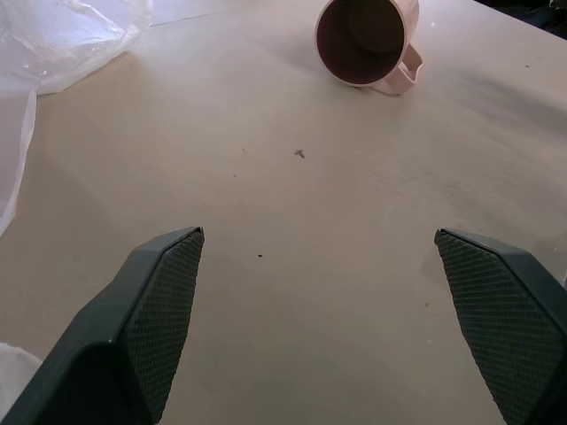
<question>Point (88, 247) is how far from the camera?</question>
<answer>16.1 cm</answer>
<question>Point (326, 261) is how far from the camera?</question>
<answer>17.8 cm</answer>
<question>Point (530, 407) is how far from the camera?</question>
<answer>6.4 cm</answer>
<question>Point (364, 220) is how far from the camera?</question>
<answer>20.4 cm</answer>
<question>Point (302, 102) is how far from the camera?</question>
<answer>27.7 cm</answer>
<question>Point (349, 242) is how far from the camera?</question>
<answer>19.1 cm</answer>
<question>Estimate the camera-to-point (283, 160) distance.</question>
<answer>22.7 cm</answer>
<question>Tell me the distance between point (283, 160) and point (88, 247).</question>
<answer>12.3 cm</answer>
